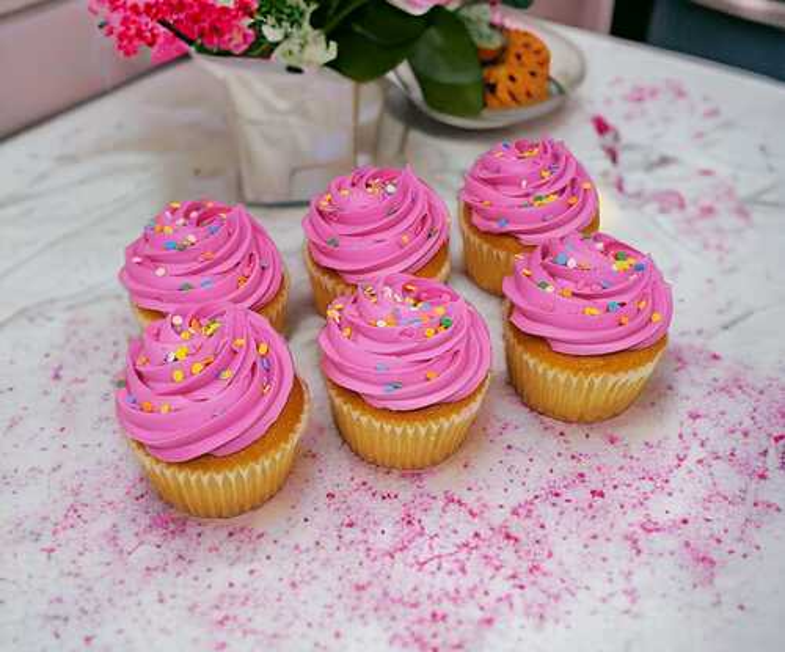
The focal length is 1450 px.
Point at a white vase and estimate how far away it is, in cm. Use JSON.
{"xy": [295, 126], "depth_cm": 75.6}
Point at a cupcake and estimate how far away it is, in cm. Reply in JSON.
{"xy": [212, 409], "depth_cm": 59.8}
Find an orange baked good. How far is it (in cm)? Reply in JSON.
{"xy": [518, 73], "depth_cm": 82.8}
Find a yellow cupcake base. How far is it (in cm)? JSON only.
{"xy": [234, 468], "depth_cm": 60.8}
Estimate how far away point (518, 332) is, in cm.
67.1
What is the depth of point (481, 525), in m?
0.624
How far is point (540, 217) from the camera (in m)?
0.708
